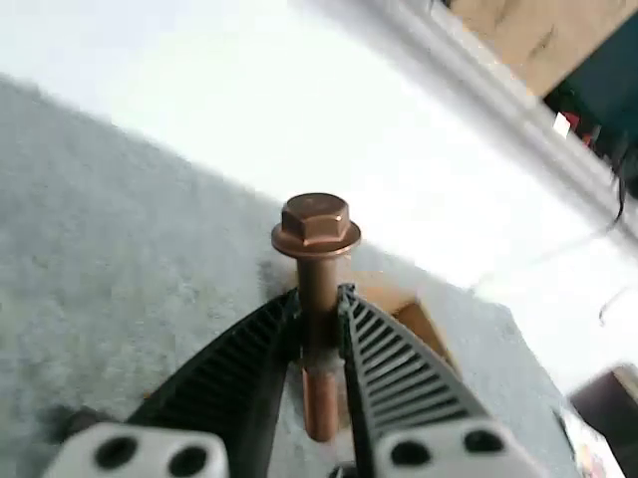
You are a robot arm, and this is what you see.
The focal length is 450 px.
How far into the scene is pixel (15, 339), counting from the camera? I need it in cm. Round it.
about 22 centimetres
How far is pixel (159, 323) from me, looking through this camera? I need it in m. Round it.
about 0.29 metres
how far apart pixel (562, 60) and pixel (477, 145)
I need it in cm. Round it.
about 13 centimetres
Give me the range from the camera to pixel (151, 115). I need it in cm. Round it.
about 44 centimetres
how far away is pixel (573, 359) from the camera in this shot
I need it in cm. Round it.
about 98 centimetres
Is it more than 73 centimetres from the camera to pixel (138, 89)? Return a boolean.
false
